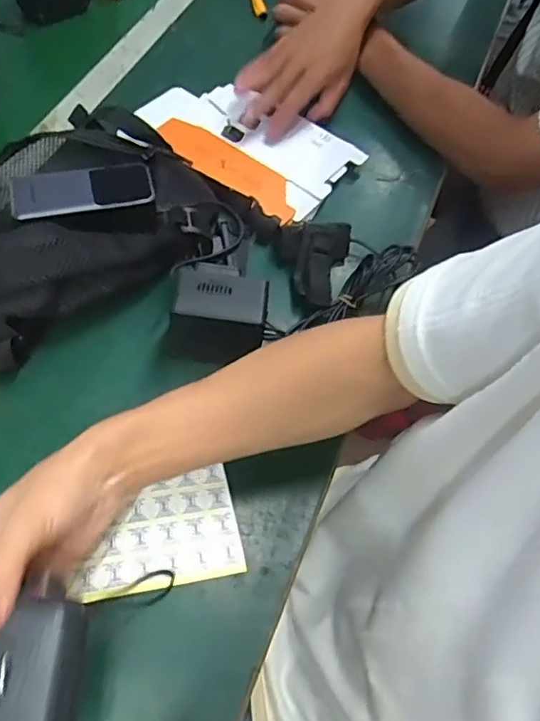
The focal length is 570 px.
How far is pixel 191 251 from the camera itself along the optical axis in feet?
1.701

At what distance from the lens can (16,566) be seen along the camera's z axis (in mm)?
284

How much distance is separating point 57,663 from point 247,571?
0.539 feet

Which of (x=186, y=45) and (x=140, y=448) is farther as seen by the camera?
(x=186, y=45)

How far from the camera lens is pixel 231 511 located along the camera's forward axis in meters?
0.437

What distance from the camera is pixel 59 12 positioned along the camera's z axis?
28.77 inches

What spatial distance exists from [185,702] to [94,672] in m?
0.064

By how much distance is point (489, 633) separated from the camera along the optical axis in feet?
1.063

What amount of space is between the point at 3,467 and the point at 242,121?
1.481 ft

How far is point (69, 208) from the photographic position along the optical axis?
50.3cm

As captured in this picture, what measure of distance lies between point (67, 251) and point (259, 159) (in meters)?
0.250

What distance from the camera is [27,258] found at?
44.5 cm

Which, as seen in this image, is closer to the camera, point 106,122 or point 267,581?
point 267,581

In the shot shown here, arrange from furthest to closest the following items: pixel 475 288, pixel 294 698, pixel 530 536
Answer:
pixel 294 698 > pixel 475 288 > pixel 530 536

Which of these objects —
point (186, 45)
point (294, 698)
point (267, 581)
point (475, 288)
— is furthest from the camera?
point (186, 45)

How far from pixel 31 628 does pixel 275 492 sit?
0.219 metres

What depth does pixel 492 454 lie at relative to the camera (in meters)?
0.319

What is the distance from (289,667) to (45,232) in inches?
17.74

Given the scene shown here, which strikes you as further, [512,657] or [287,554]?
[287,554]

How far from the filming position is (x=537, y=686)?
29.2 centimetres

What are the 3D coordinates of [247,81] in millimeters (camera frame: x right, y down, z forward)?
(-26, -306, 632)

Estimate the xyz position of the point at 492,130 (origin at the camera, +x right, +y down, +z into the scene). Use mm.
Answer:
(236, -247, 642)

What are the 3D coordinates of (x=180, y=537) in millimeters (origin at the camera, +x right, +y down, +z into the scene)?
(-67, 131, 415)
